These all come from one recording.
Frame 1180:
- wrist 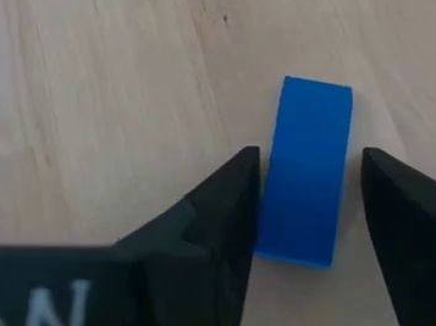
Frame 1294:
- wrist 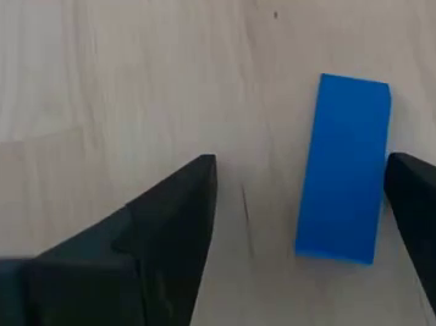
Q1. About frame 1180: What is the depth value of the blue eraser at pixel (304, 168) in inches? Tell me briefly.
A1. 4 inches, roughly.

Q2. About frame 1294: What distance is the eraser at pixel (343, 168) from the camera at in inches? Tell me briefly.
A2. Roughly 4 inches from the viewpoint.

